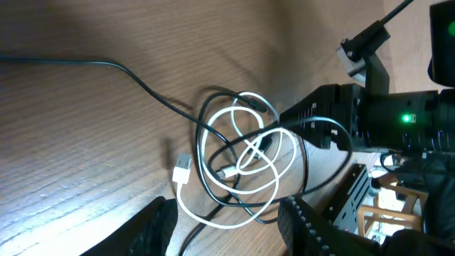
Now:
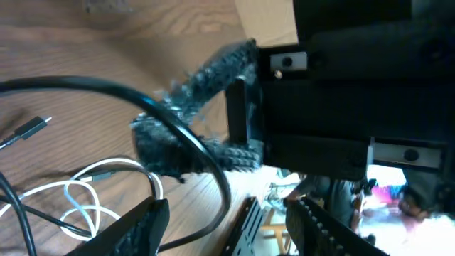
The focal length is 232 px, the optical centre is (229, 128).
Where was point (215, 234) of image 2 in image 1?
[320, 192]
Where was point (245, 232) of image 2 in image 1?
[352, 198]
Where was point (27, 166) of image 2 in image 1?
[180, 82]
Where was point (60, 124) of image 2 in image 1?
[204, 47]
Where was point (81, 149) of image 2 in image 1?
[219, 76]
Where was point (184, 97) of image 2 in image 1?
moved
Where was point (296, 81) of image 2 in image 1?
moved
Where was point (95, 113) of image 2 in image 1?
[231, 42]
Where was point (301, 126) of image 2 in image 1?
moved
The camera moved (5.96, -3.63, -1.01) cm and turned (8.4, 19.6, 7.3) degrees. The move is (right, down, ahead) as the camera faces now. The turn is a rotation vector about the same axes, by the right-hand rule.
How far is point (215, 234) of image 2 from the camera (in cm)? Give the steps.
In image 1: (320, 192)
Lens distortion: small
Corrected for the turn = (320, 192) rotated by (-8.4, -19.6, -7.3) degrees = (248, 217)
Shift in x = 248 - 215 = 33 px
Pixels from centre = 248 - 229 = 19 px
Depth = (focal length * move right - pixels from centre * move ahead) / shift = (232 * 5.96 - 19 * (-1.01)) / 33 = (1382.72 - (-19.19)) / 33 = 1401.91 / 33 = 42.5 cm
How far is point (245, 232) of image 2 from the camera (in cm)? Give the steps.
In image 1: (352, 198)
Lens distortion: small
Corrected for the turn = (352, 198) rotated by (-8.4, -19.6, -7.3) degrees = (276, 216)
Shift in x = 276 - 245 = 31 px
Pixels from centre = 276 - 229 = 47 px
Depth = (focal length * move right - pixels from centre * move ahead) / shift = (232 * 5.96 - 47 * (-1.01)) / 31 = (1382.72 - (-47.47)) / 31 = 1430.19 / 31 = 46.1 cm
